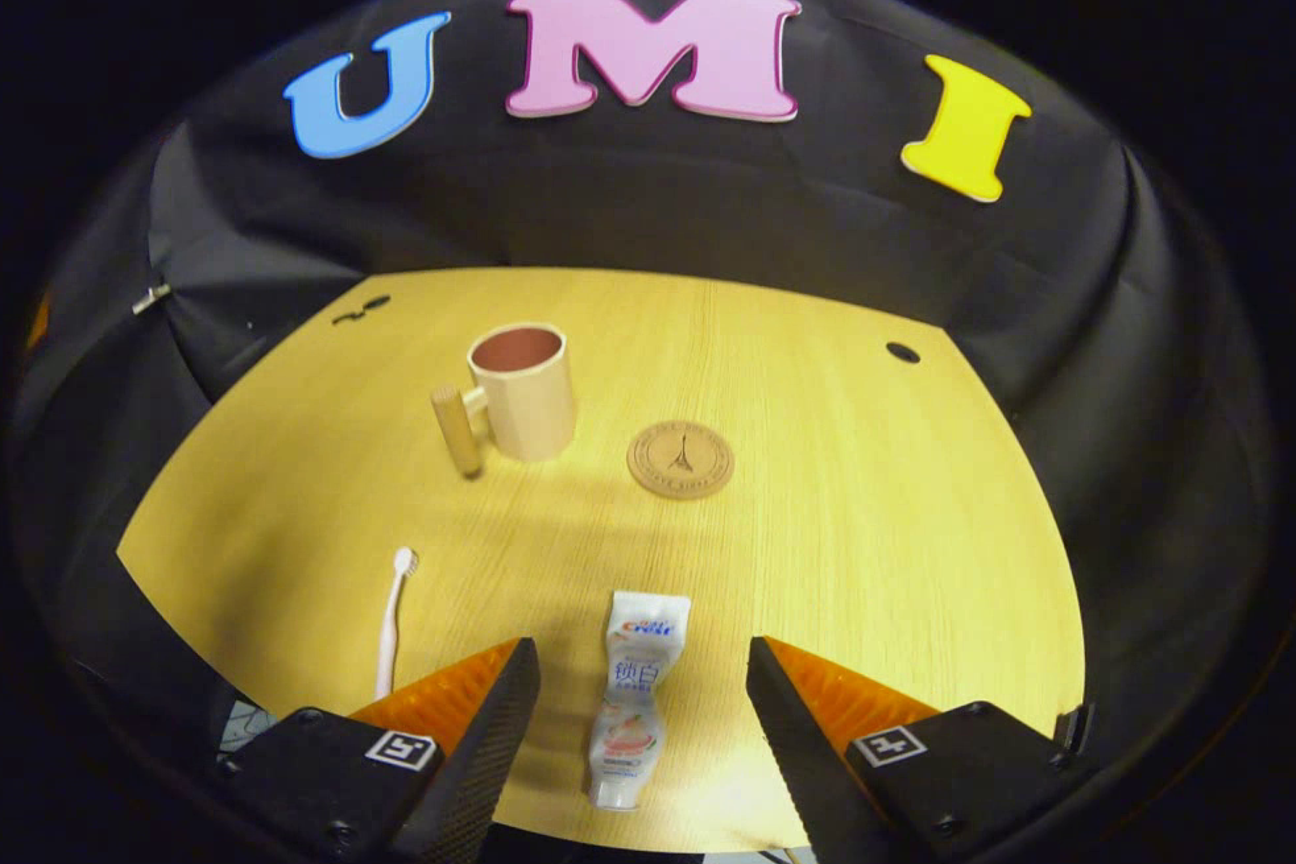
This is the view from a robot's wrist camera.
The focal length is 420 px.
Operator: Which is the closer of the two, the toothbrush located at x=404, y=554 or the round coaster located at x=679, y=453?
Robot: toothbrush
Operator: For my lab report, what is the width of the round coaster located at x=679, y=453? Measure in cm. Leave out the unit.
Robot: 8.7
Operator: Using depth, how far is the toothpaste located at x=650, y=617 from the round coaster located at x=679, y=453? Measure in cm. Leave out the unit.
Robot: 16.0
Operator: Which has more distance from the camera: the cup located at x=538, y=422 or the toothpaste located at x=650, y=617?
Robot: cup
